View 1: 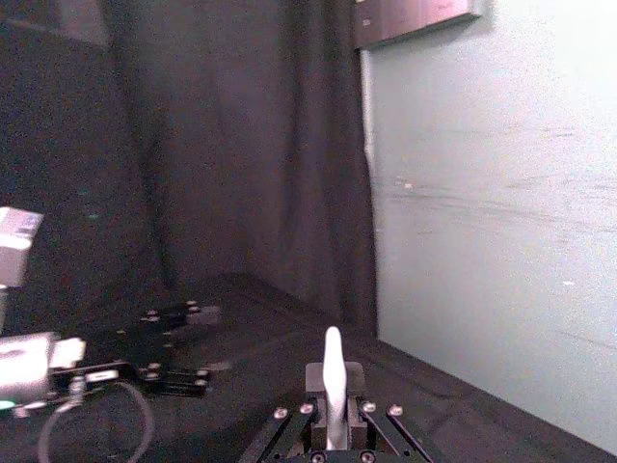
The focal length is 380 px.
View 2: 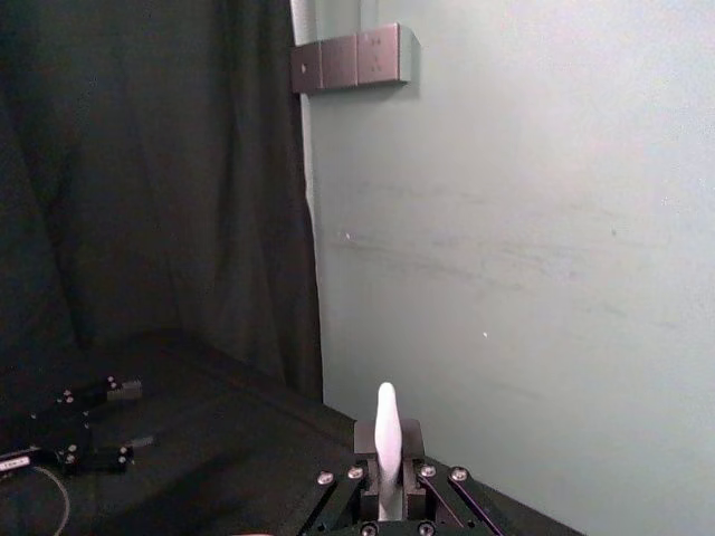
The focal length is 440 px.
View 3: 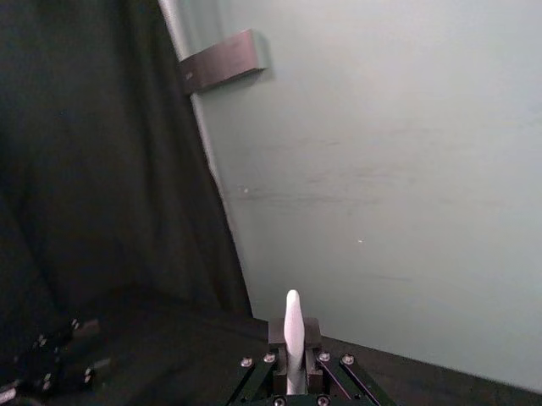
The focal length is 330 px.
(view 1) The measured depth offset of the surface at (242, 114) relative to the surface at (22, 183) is 6.1 inches.
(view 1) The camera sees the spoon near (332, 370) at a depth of 5.7 inches.
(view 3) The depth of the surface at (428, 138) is 25.2 inches.
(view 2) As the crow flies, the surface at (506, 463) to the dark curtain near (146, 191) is 34.3 inches.
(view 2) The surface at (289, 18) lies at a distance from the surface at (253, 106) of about 7.5 inches.
